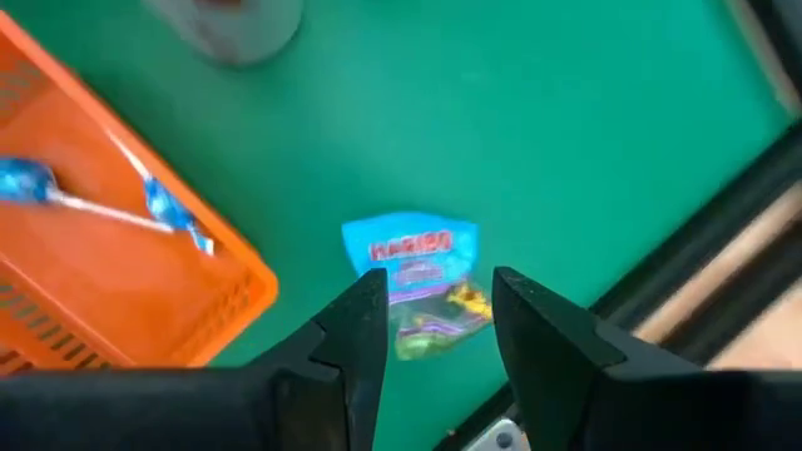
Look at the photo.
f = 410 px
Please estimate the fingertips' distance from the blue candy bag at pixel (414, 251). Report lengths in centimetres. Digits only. 10.8
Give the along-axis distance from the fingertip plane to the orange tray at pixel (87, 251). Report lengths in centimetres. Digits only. 8.4
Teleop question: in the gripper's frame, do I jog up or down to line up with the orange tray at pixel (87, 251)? down
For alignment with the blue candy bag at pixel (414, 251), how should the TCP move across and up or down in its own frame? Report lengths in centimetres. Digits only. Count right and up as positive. -0.3, -3.4
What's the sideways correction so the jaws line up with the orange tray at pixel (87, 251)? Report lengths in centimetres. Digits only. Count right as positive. -16.5
